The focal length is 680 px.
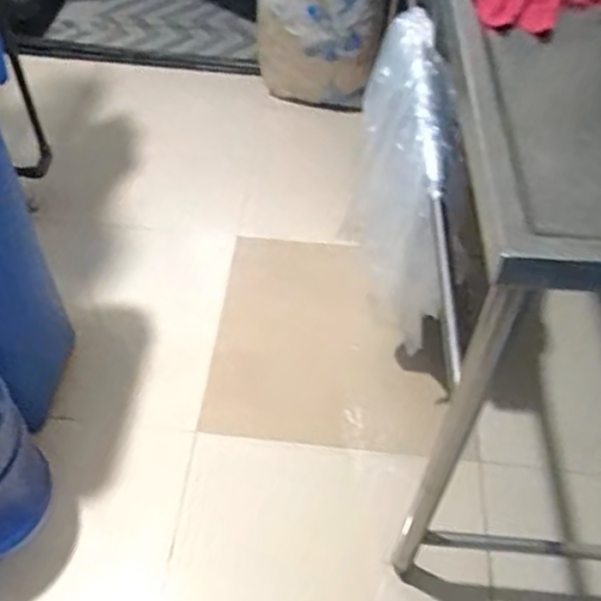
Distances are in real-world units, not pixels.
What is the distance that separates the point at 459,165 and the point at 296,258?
63.1cm

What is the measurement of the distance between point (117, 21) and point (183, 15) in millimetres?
243

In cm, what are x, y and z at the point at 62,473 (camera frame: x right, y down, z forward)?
(-54.4, 39.5, 152.8)

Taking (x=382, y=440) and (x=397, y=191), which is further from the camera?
(x=382, y=440)

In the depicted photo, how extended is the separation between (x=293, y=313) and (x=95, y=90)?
105.6 cm

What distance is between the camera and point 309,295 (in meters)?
1.797

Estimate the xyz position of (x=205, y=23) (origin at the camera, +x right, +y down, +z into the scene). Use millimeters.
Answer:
(-345, -1006, 2475)

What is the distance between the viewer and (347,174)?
5.276ft

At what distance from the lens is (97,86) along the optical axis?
88.80 inches

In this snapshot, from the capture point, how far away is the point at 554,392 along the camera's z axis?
5.591 feet

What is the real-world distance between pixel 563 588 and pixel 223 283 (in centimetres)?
112.8

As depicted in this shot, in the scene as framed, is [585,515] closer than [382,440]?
Yes

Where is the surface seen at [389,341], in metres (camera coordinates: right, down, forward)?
(0.206, 0.095, 1.586)

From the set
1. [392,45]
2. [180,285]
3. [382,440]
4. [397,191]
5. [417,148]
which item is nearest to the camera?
[417,148]

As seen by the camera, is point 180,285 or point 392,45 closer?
point 392,45

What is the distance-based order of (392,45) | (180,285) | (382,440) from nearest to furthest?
(392,45), (382,440), (180,285)

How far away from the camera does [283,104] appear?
2164mm

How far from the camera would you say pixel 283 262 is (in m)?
1.844

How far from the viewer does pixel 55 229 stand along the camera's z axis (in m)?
2.139

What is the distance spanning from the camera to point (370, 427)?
1.823 m

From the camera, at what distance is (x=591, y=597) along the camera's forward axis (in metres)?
1.301

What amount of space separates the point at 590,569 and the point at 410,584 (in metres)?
0.350

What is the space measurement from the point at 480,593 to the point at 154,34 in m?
2.119
